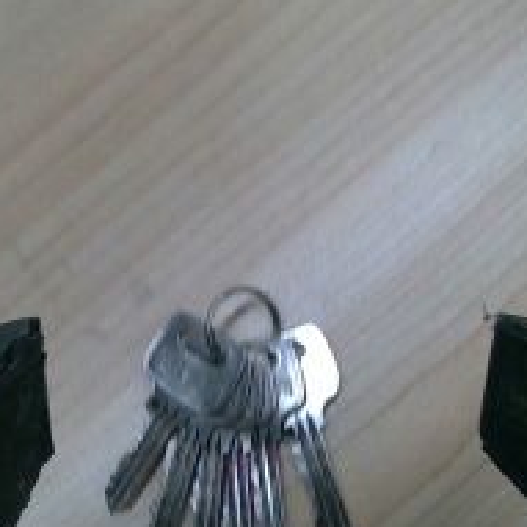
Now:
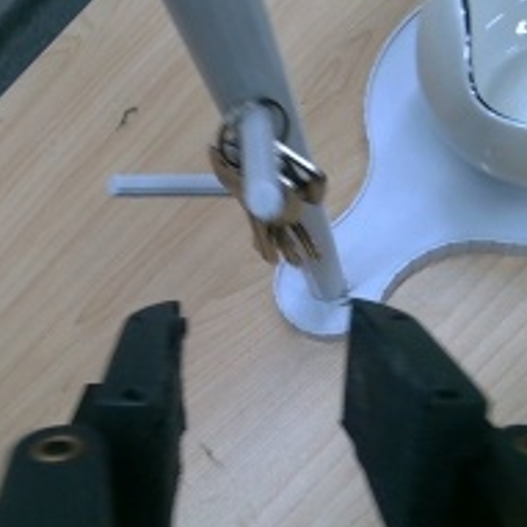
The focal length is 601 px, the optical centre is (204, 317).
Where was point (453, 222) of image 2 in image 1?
out of view
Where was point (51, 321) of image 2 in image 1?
out of view
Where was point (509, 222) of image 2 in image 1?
out of view
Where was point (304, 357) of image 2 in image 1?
out of view
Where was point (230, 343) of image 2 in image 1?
out of view
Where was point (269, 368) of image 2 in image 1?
out of view
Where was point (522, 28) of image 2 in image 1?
out of view
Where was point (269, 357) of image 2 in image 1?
out of view
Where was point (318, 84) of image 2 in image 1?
out of view
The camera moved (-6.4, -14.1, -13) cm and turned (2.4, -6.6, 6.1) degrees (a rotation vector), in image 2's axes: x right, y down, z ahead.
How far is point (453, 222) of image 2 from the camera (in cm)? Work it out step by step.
Match in image 1: out of view, so can't triangulate
Depth by eye ≈ 30.8 cm
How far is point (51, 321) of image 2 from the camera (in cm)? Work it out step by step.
Match in image 1: out of view, so can't triangulate
Depth by eye ≈ 38.1 cm
